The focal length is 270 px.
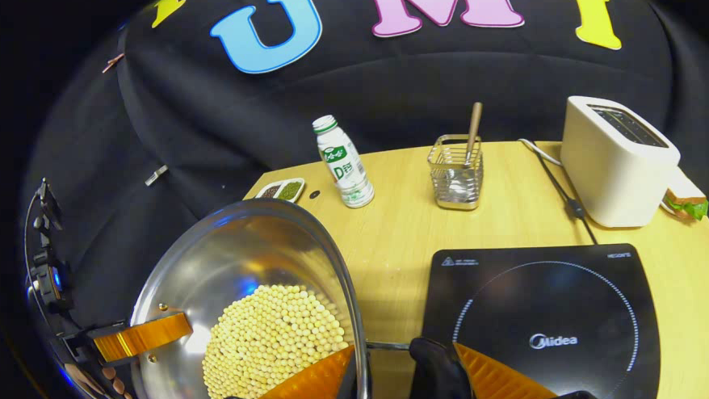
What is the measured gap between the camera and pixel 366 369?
0.084m

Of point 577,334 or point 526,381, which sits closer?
point 526,381

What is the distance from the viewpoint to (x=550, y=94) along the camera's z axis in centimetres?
50.2

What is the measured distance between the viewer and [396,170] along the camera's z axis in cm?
57.5

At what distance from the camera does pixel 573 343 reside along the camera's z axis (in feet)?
0.463

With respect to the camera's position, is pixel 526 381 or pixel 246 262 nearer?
pixel 526 381

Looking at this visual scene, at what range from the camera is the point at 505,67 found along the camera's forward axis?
506 mm

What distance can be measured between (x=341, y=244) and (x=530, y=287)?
318 millimetres

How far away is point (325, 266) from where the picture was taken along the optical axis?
158 millimetres

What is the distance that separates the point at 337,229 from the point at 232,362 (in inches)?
13.62

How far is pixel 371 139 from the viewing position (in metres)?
0.774

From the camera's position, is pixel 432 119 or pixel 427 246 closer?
pixel 427 246

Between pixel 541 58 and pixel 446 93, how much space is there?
0.967 feet

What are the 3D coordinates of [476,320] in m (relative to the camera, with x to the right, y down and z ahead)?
(0.118, 0.135, 0.212)

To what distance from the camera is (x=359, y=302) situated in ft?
1.124

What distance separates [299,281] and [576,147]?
463 millimetres

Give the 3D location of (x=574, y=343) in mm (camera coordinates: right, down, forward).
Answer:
(203, 149, 141)
